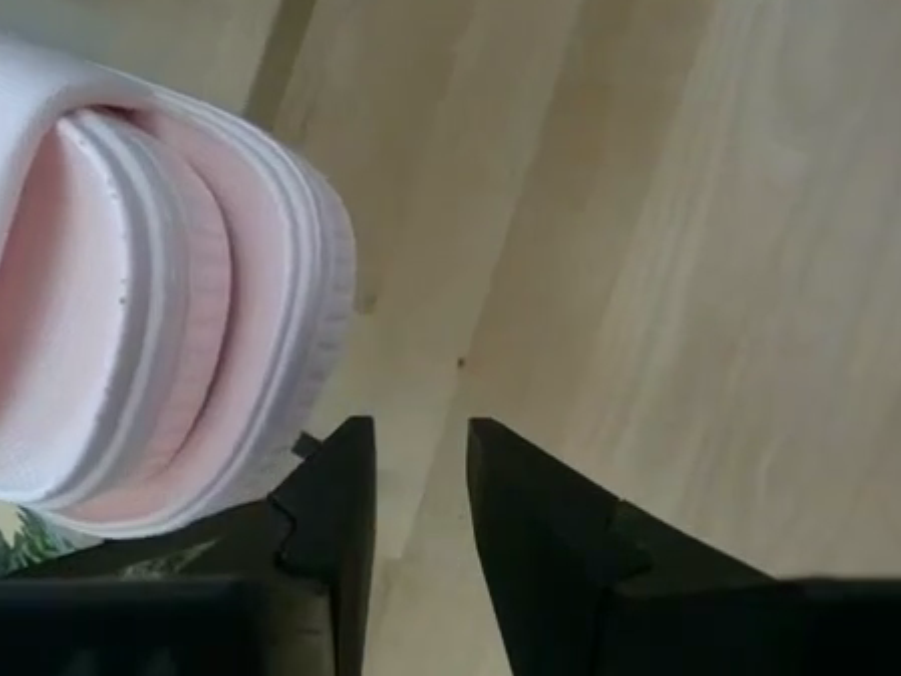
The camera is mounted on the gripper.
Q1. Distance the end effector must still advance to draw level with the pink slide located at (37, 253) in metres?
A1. about 0.009 metres

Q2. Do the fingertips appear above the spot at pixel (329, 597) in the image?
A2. yes

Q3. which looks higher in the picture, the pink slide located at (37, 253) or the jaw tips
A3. the pink slide located at (37, 253)

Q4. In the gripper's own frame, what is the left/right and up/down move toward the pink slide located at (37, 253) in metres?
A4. left by 0.065 metres, up by 0.032 metres

